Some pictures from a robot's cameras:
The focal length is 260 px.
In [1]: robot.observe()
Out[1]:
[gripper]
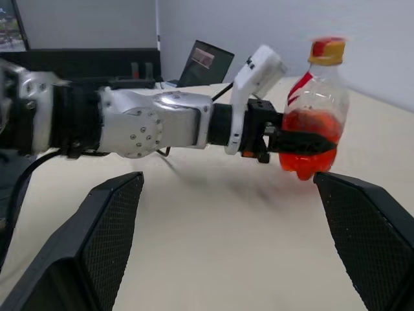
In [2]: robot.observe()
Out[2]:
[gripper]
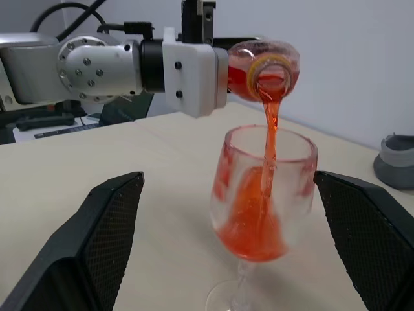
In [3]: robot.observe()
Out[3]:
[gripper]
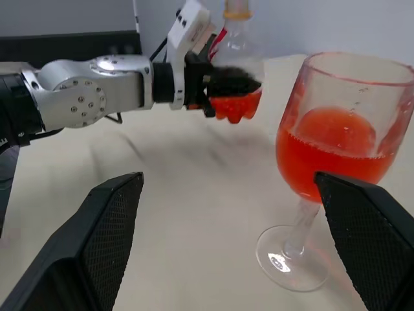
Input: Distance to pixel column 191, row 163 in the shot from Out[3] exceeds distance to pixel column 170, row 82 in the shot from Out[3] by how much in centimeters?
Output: 6.0 centimetres.
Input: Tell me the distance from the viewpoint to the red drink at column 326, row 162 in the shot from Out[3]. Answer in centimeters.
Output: 15.2 centimetres.
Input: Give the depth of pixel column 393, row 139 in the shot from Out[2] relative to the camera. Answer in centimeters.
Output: 45.1 centimetres.
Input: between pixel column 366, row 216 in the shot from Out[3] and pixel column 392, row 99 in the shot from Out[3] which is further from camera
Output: Pixel column 392, row 99 in the shot from Out[3].
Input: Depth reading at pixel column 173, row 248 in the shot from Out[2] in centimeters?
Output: 30.2 centimetres.
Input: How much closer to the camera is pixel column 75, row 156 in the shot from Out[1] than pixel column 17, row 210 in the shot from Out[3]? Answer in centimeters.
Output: 4.2 centimetres.
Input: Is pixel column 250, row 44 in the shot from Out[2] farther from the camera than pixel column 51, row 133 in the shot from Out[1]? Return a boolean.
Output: False
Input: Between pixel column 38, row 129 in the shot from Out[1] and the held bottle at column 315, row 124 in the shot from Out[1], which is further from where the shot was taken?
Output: The held bottle at column 315, row 124 in the shot from Out[1].
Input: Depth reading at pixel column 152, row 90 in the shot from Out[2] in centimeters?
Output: 21.6 centimetres.
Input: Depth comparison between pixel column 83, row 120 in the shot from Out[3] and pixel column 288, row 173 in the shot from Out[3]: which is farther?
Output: Pixel column 83, row 120 in the shot from Out[3].
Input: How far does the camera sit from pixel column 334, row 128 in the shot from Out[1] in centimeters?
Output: 26.6 centimetres.
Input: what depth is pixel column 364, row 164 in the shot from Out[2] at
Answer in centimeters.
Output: 51.9 centimetres.
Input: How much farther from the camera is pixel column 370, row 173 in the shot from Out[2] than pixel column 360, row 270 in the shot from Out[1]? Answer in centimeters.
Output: 40.9 centimetres.
